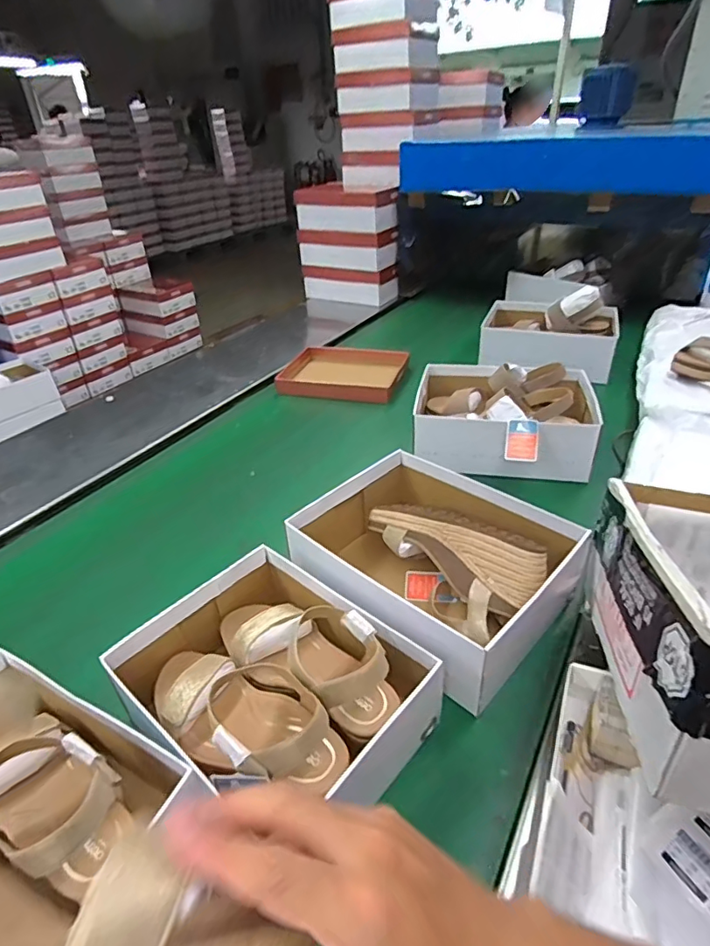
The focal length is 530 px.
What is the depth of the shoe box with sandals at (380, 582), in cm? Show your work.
Opposite edges: (294, 512), (507, 682)
Real size ≈ 34.7 cm
Apparent size = sqrt((507 - 294)^2 + (682 - 512)^2) = 273 px
Distance from the camera = focal length * real size / apparent size = 530 * 34.7 / 273 = 67.4 cm
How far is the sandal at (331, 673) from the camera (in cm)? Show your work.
Opposite edges: (228, 613), (388, 719)
Real size ≈ 19.7 cm
Apparent size = sqrt((388 - 228)^2 + (719 - 613)^2) = 192 px
Distance from the camera = focal length * real size / apparent size = 530 * 19.7 / 192 = 54.4 cm
